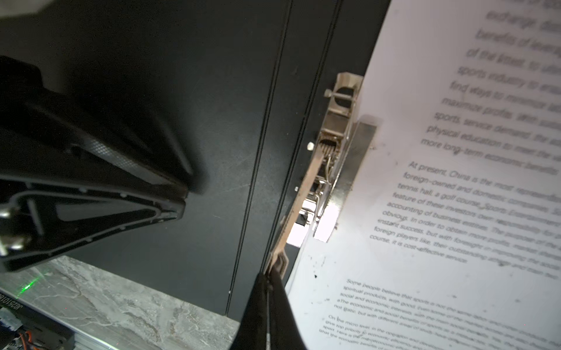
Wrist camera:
| remaining stroke from the gripper tips to the paper at <435, 270> | 1.7 centimeters |
| side offset from the jaws to the paper at <435, 270> | 10.2 centimeters to the right |
